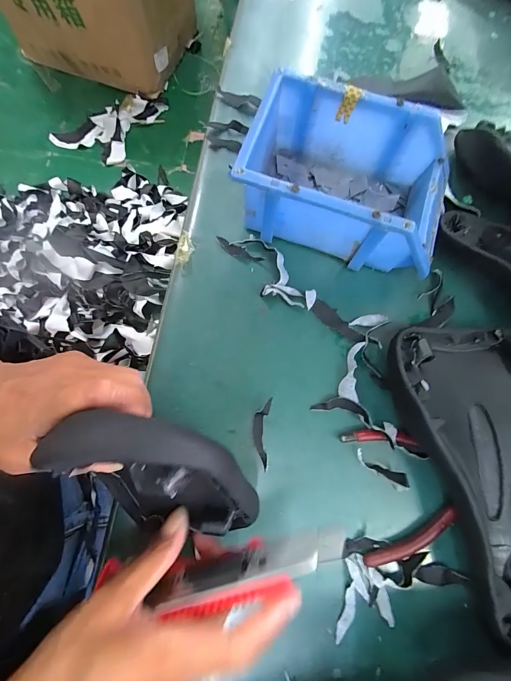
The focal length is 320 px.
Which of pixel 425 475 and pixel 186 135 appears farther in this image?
pixel 186 135

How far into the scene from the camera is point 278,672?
0.23 m

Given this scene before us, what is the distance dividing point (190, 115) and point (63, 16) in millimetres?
483

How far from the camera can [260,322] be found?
28.9 centimetres

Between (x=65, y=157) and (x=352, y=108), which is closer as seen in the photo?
(x=352, y=108)

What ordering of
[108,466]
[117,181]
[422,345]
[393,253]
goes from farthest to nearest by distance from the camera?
[117,181] → [393,253] → [422,345] → [108,466]

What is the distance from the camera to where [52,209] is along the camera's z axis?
1.07 metres

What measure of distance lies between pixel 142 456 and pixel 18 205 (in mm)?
1348

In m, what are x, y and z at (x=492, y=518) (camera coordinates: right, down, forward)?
(0.172, 0.129, 0.228)

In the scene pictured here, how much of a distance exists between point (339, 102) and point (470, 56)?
256 millimetres

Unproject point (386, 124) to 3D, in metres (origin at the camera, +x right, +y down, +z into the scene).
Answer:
(0.114, -0.188, 0.275)

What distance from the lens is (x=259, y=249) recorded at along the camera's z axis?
12.14 inches

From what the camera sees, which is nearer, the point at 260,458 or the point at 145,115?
the point at 260,458

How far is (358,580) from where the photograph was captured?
0.769 ft

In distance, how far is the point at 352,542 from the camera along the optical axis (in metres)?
0.24

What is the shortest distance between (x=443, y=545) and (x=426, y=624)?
55 mm

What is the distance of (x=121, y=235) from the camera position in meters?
0.98

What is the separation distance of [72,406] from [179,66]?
1.68 meters

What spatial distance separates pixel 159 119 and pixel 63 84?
413 mm

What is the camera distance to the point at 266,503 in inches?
9.56

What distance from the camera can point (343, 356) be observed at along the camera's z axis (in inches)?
11.16

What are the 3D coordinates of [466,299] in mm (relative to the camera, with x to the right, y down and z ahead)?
(213, -41, 318)

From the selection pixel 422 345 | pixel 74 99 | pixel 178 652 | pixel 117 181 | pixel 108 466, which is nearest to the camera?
pixel 178 652
